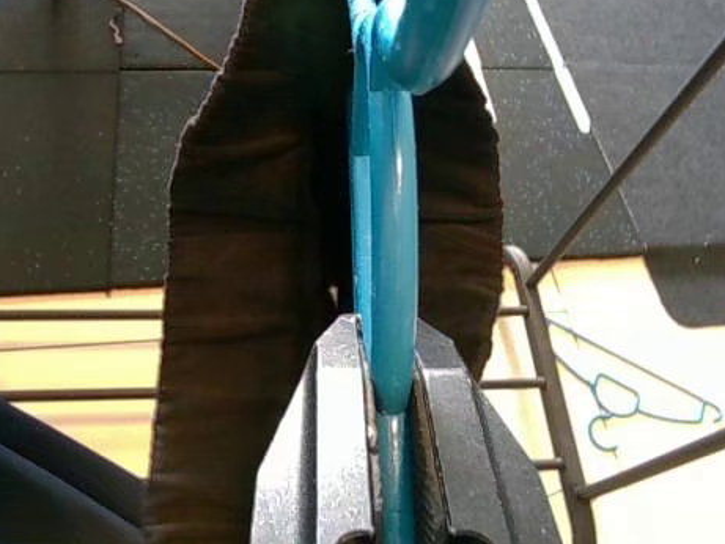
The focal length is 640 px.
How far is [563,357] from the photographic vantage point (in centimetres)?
102.6

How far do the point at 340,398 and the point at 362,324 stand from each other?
0.60 inches

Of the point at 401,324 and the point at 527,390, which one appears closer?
the point at 401,324

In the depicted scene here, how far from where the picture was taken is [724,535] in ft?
2.928

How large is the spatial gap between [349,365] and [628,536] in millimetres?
910

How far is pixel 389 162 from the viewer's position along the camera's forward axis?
0.079 metres

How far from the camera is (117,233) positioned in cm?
95.9

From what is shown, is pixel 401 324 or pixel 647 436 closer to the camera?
pixel 401 324

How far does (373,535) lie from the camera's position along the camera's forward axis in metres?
0.068

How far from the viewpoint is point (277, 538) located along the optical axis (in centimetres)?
6.7

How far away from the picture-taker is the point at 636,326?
1053 millimetres

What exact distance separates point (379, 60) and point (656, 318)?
1.107 m

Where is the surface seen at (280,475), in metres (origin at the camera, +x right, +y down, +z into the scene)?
(-0.009, 0.023, 0.073)

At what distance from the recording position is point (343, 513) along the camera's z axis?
69 millimetres

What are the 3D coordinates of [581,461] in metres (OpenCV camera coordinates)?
(0.292, 0.254, 0.884)

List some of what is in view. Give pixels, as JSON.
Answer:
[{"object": "stiff blue hanger", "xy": [386, 224]}]

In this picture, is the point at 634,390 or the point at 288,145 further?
the point at 634,390

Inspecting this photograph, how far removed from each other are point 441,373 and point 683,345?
3.627 ft
